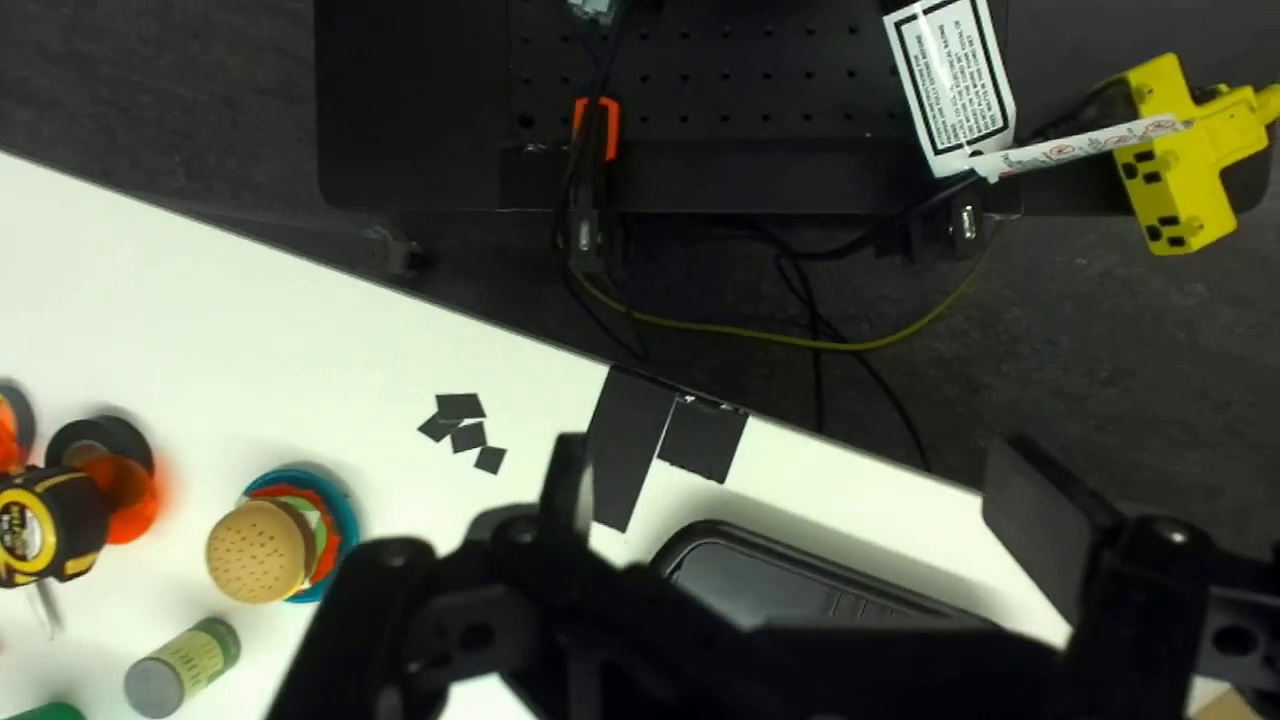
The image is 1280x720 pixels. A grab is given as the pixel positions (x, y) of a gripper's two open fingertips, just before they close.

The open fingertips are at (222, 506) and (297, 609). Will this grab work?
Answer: Yes

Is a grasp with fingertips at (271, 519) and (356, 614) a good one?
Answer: No

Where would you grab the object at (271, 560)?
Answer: [[235, 495], [316, 594]]

